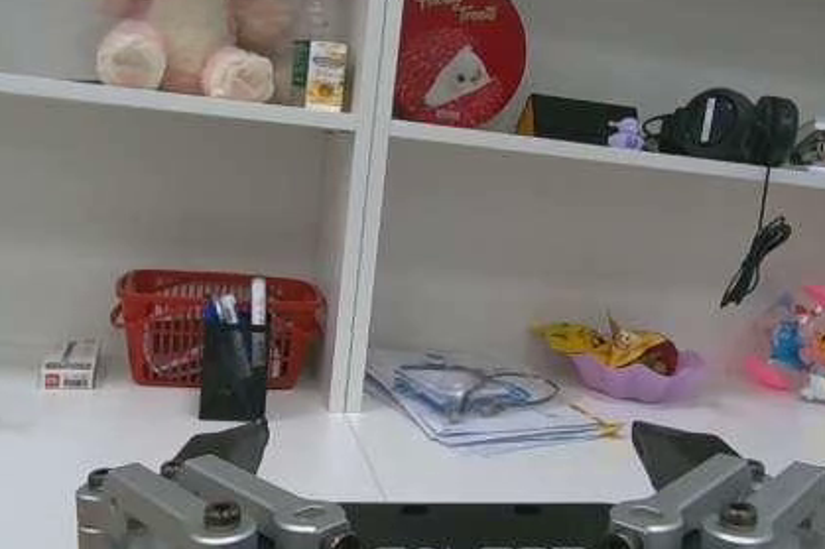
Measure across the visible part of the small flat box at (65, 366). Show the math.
True span ≈ 6.2 cm
Edge pixels: (42, 366), (99, 366)
Apparent span = 99 − 42 = 57 px
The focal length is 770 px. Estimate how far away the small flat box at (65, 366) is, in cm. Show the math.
Distance = focal length × true span ÷ apparent span = 770 × 6.2 ÷ 57 = 83.8 cm
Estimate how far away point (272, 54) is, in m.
0.97
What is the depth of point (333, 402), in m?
0.90
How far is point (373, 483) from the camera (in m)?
0.72
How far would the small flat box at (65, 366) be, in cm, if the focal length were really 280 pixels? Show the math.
Distance = focal length × true span ÷ apparent span = 280 × 6.2 ÷ 57 = 30.5 cm
